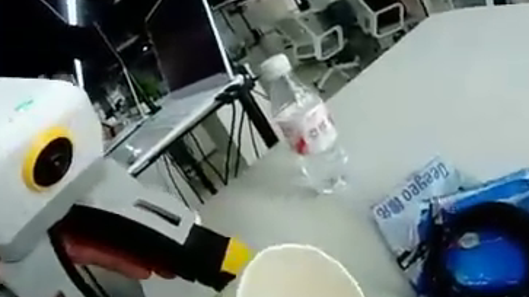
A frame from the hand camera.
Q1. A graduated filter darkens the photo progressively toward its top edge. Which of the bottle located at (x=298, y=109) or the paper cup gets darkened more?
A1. the bottle

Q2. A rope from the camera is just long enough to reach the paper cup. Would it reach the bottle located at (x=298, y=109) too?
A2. no

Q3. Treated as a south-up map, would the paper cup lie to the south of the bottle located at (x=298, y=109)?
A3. no

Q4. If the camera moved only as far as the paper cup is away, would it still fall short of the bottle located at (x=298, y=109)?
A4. yes

